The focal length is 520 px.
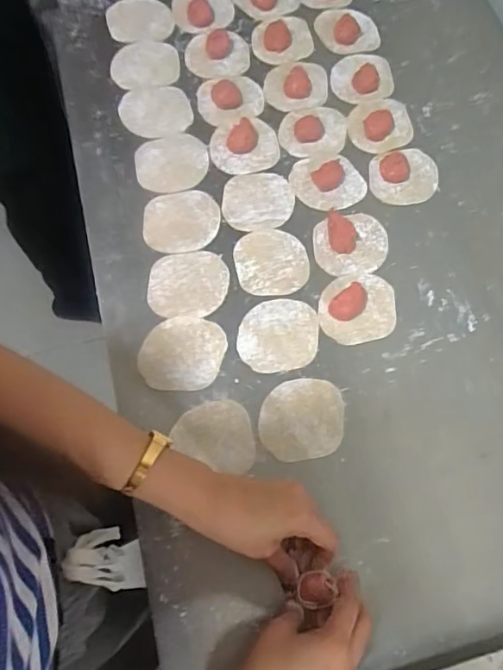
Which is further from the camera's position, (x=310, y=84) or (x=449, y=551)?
(x=310, y=84)

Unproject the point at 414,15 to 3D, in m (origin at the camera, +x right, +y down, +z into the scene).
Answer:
(0.235, -0.459, 0.732)

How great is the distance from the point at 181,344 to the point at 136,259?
0.117 meters

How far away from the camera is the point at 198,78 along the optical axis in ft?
2.299

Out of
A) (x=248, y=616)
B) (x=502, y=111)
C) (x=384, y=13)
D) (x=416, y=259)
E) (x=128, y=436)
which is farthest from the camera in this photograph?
(x=384, y=13)

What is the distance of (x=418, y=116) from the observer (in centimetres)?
66.2

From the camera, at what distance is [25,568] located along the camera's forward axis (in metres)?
0.325

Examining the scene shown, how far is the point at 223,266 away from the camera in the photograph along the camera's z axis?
1.938 feet

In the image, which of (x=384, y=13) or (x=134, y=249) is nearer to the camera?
(x=134, y=249)

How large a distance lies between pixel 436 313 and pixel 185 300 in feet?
0.903

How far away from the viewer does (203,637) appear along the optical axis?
1.487 feet

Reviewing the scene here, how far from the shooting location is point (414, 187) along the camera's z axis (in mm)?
620

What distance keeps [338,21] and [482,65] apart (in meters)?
0.208

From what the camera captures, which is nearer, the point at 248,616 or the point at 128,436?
the point at 128,436

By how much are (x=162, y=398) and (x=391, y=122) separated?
44.4 centimetres

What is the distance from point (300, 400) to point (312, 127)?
13.95 inches

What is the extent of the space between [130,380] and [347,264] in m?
0.267

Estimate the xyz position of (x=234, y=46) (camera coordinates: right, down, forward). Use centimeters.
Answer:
(-2.2, -39.4, 72.0)

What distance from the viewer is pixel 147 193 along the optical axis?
63.1 centimetres

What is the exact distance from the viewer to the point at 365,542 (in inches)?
18.75

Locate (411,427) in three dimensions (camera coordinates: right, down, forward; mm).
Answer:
(163, 94, 517)

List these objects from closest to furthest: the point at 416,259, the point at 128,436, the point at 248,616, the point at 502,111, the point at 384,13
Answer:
the point at 128,436 → the point at 248,616 → the point at 416,259 → the point at 502,111 → the point at 384,13

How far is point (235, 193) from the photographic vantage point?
62.8 centimetres
